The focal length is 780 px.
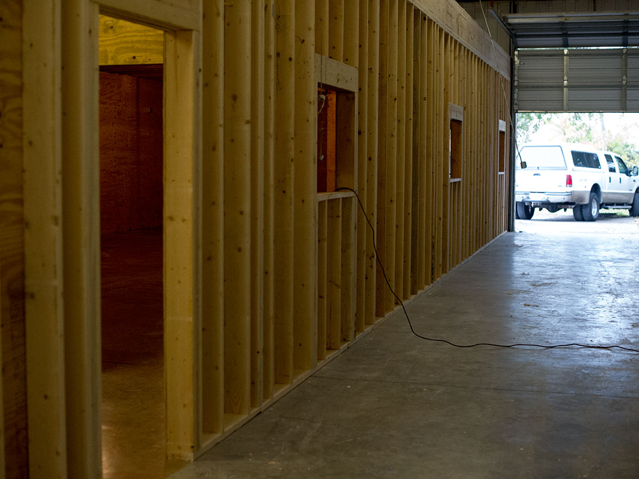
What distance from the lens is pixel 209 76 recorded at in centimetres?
438

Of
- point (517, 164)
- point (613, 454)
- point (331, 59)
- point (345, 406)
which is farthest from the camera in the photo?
point (517, 164)

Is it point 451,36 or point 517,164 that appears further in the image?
point 517,164

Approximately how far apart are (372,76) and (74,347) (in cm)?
487

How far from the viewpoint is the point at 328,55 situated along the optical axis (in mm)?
6425

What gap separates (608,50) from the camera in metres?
18.3

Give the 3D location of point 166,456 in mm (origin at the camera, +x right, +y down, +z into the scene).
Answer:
(-829, 1177, 4227)

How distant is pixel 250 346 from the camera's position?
4.88 metres

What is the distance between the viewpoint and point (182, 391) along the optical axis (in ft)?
13.8

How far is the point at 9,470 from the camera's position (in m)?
3.05

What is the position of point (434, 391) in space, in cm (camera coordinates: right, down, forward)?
(81, 106, 550)

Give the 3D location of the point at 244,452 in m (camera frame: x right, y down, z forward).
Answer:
(-0.41, 1.17, 4.29)

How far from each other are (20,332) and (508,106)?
1568 cm

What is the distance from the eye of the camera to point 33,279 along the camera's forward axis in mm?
3067

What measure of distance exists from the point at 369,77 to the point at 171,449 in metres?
4.34

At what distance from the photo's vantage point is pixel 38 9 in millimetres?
2999

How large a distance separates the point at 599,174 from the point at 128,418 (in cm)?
1828

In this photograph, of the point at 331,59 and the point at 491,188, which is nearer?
the point at 331,59

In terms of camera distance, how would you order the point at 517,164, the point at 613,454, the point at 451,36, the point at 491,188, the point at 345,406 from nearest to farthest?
the point at 613,454
the point at 345,406
the point at 451,36
the point at 491,188
the point at 517,164

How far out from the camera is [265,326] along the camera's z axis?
5.19 m

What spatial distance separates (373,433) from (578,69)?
1580 cm

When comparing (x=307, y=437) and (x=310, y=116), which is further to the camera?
(x=310, y=116)

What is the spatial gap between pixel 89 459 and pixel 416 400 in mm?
2562
